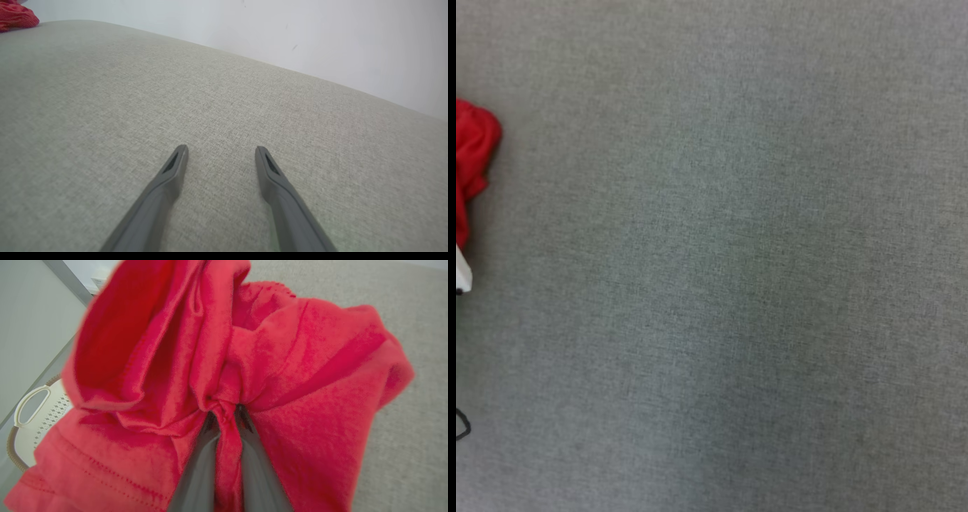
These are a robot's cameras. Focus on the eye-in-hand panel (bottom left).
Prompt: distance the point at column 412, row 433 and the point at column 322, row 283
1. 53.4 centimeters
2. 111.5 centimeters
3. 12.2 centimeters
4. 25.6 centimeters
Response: 3

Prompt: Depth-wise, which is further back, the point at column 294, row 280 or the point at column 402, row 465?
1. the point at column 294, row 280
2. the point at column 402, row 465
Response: 1

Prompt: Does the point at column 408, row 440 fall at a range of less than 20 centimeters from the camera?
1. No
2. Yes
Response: 2

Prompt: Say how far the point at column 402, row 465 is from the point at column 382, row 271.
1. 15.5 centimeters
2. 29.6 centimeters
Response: 1

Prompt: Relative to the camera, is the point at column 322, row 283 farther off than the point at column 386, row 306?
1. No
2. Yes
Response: 2

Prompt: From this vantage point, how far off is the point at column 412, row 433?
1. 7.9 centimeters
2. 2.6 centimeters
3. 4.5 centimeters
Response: 1

